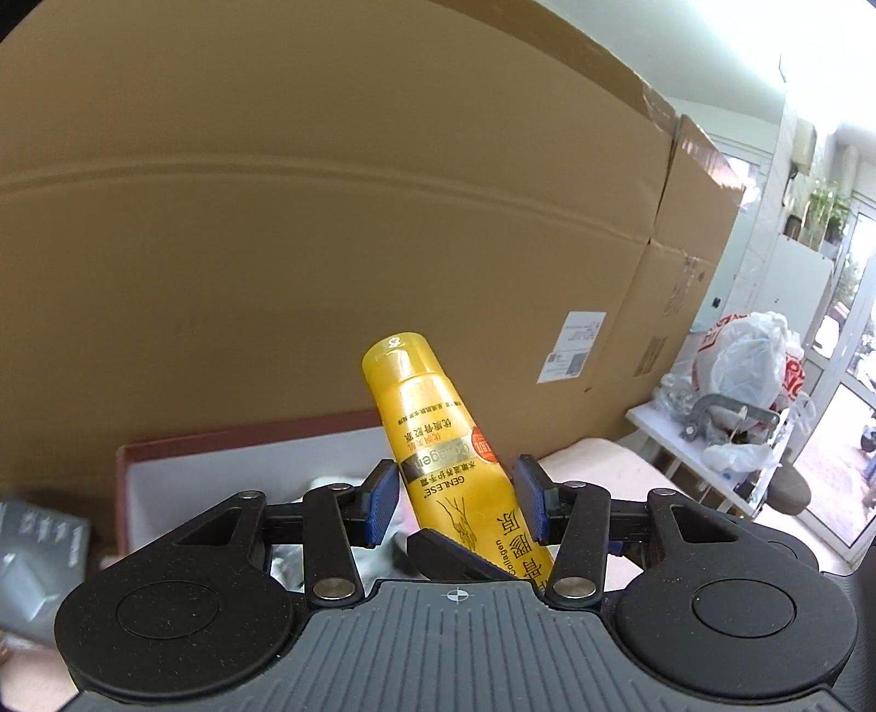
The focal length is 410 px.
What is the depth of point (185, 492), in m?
0.266
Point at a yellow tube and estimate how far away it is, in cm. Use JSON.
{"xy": [460, 491], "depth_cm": 13.8}
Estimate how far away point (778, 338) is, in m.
0.585
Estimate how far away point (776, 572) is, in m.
0.051
